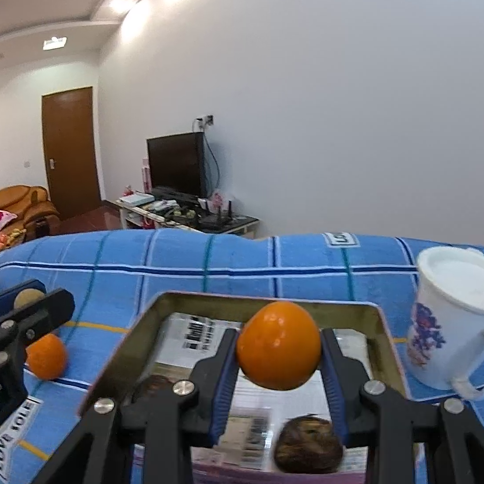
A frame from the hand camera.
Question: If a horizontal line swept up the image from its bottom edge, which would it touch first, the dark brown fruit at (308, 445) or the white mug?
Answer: the dark brown fruit

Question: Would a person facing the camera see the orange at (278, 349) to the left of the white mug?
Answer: no

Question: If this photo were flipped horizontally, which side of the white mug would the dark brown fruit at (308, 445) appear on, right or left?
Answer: right

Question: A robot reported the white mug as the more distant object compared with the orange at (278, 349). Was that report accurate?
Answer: yes

